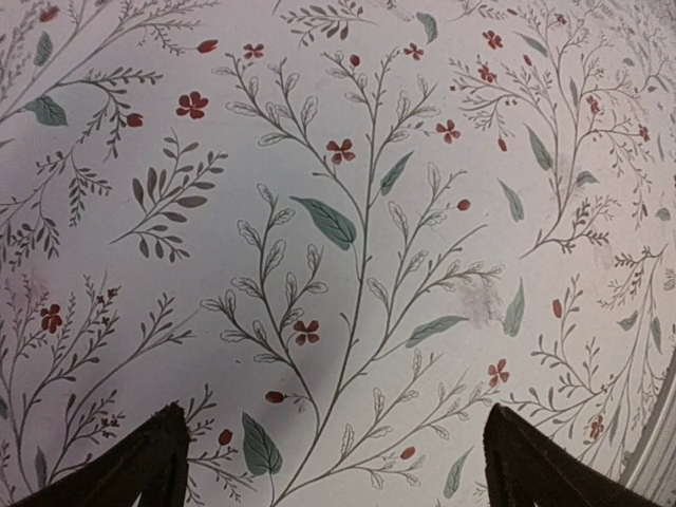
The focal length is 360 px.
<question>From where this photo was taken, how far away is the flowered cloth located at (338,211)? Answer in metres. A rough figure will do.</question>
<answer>0.17 metres</answer>
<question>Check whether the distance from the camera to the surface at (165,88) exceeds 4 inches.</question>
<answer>Yes</answer>
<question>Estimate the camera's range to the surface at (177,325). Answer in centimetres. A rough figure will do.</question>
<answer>15 centimetres</answer>
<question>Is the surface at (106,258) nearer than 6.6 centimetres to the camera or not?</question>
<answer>No</answer>
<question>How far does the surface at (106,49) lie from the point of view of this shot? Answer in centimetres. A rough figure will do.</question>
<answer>16 centimetres</answer>
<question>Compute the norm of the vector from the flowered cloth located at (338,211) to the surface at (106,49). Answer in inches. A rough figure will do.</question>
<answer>7 inches</answer>
